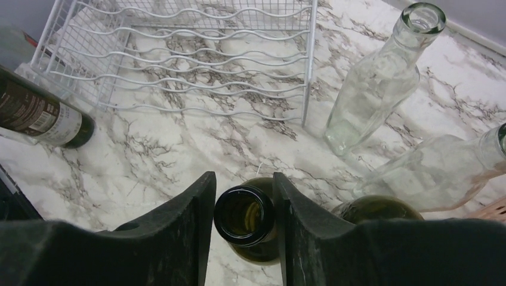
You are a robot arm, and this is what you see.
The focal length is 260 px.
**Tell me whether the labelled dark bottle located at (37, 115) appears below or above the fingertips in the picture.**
above

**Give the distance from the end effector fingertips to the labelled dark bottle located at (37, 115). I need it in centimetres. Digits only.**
37.5

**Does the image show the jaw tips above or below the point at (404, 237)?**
above

